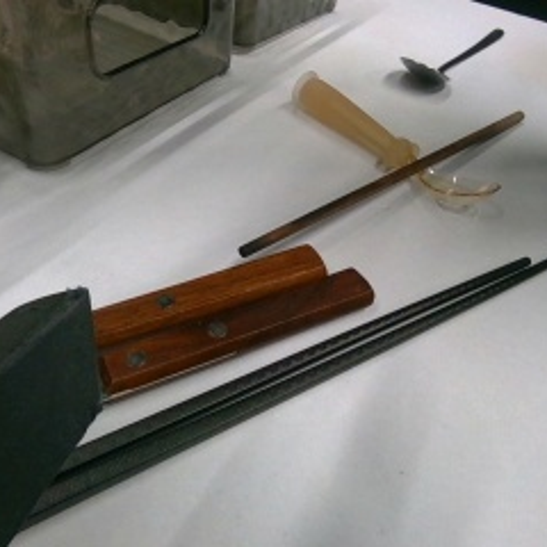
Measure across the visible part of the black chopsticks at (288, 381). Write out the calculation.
Physical size ≈ 1.3 cm
Endpoints: (279, 361), (296, 396)
Apparent size = √((296 − 279)² + (396 − 361)²) = 39 px
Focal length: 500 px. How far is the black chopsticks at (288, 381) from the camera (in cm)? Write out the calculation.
Distance = focal length × physical size ÷ apparent size = 500 × 1.3 ÷ 39 = 16.7 cm
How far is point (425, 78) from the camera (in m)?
0.347
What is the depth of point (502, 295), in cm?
20.7
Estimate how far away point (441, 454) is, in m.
0.152
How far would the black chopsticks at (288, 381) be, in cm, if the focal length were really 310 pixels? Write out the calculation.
Distance = focal length × physical size ÷ apparent size = 310 × 1.3 ÷ 39 = 10.3 cm
